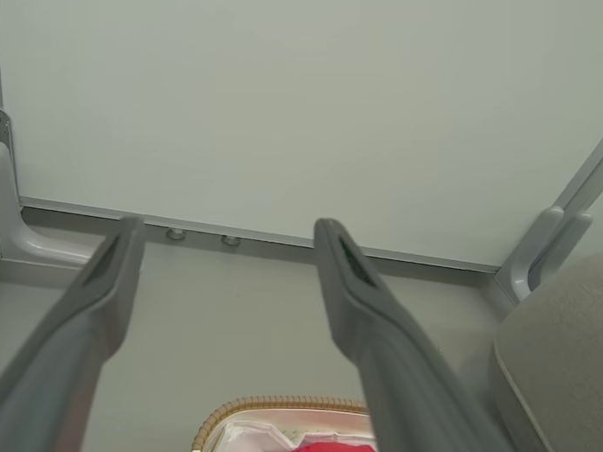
Input: In this picture, how far from the camera is the spot at (210, 401)? Report lengths in cm. Reply in plain English.
Output: It's roughly 58.0 cm from the lens.
Input: Does the spot at (245, 353) appear closer to the camera than the spot at (211, 29) in this picture?
Output: Nope.
Input: Can you tell how far the spot at (177, 244) is from the camera? Report lengths in cm. Reply in plain English.
Output: Close to 79.8 cm.
Input: Report the depth value at the spot at (38, 276). Report lengths in cm. Reply in plain English.
Output: The spot at (38, 276) sits about 62.5 cm away.
Input: depth of the spot at (135, 343)
Report lengths in cm. Reply in plain English.
Output: Around 60.2 cm.
Input: Kindly provide the distance between the spot at (210, 401) and the spot at (135, 343). Report lengths in cm. Reply in plain English.
Output: Roughly 13.9 cm in a straight line.
Input: Give me the depth of the spot at (231, 260). Report lengths in cm. Reply in plain English.
Output: 81.3 cm.
